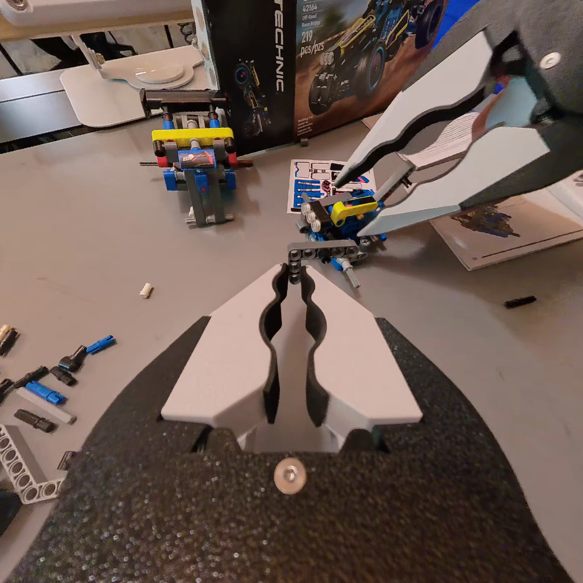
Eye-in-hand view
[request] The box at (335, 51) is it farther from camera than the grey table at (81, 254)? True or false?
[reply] true
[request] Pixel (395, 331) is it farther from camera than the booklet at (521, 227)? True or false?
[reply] false
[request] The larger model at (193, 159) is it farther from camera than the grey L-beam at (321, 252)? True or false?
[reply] true
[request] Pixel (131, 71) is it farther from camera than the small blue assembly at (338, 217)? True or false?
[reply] true
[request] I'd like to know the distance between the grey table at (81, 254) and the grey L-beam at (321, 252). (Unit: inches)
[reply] 7.6
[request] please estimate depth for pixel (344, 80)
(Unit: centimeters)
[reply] 26.8
